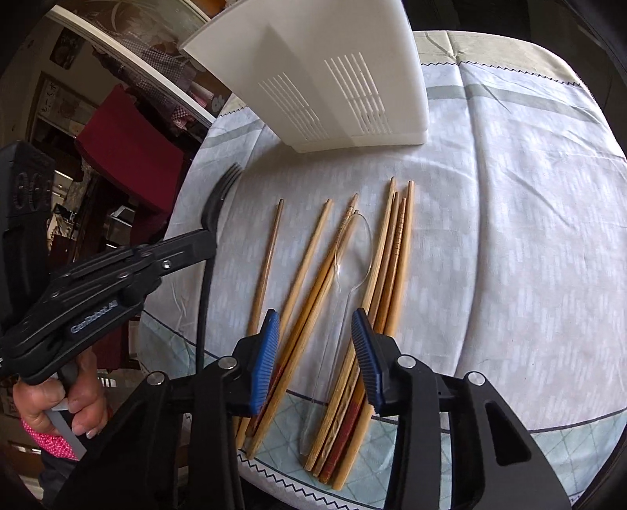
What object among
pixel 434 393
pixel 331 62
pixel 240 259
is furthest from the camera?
pixel 240 259

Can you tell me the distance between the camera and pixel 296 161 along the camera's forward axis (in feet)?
0.825

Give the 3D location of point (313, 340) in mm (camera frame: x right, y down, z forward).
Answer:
(2, 67, 190)

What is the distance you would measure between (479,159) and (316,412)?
0.256m

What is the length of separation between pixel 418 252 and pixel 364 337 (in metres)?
0.101

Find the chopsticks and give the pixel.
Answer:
(396, 251)

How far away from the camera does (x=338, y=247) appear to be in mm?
201

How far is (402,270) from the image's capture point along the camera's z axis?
170 mm

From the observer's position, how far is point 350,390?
0.535ft

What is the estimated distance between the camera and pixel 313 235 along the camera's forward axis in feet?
0.709

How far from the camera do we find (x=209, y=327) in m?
0.249

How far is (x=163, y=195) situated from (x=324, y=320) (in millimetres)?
1037

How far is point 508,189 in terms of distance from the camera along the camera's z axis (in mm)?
141

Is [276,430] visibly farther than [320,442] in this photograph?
Yes

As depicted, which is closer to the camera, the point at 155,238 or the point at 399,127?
the point at 399,127

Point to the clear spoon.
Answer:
(349, 251)

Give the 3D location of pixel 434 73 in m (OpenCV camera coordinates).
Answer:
(0.148, -0.222, 0.197)

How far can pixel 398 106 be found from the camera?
0.459 feet

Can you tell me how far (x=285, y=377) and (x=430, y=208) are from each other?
0.603 feet
